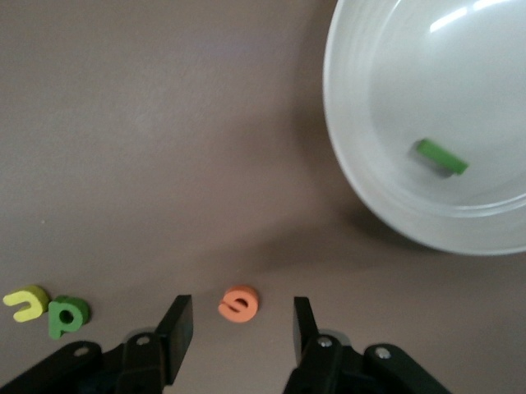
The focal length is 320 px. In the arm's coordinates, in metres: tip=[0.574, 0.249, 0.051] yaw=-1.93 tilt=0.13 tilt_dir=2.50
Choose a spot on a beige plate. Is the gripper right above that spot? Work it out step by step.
Beige plate: at (362, 164)
Going straight down, the gripper lands at: (251, 265)
Gap right in the picture ≈ 0.066 m
Gap up in the picture ≈ 0.072 m
Picture right, in the arm's axes = (cos(yaw), sin(yaw)) = (cos(-1.93), sin(-1.93)) = (-0.352, -0.936)
Picture up, in the arm's axes = (-sin(yaw), cos(yaw)) = (0.936, -0.352)
Move = gap right × picture right + gap up × picture up = 0.066 × (-0.352, -0.936) + 0.072 × (0.936, -0.352) = (0.044, -0.087) m
Target = tip + move = (0.574, 0.249) + (0.044, -0.087) = (0.618, 0.162) m
Distance to move = √(0.044² + (-0.087)²) = 0.097 m
Lined up (within 0.02 m)? 0.097 ≥ 0.02, so no
